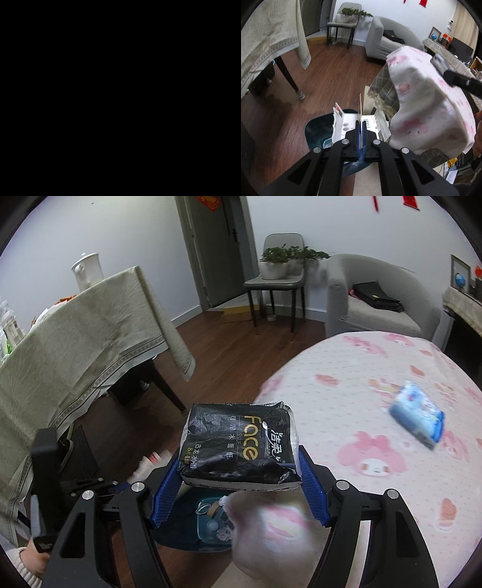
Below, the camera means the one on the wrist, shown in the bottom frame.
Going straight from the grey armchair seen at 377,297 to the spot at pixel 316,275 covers 64.1 cm.
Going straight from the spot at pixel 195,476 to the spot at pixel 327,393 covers 16.6 cm.
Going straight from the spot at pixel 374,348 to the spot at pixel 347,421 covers 17.7 cm.
